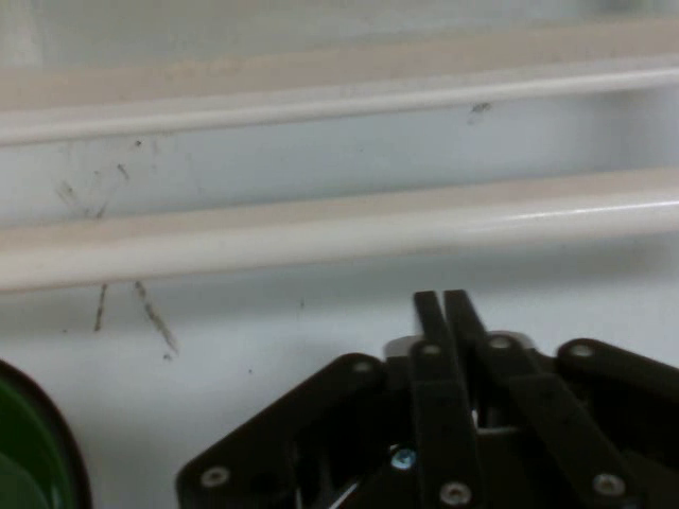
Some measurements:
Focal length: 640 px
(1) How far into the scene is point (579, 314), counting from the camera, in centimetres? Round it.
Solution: Point (579, 314) sits about 30 cm away.
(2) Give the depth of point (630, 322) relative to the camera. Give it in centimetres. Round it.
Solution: Approximately 30 cm.
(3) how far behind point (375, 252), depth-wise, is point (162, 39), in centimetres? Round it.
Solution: 16 cm behind.
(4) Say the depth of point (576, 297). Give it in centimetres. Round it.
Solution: Depth: 30 cm.
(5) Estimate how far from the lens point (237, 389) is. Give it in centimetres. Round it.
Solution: Roughly 29 cm from the viewpoint.
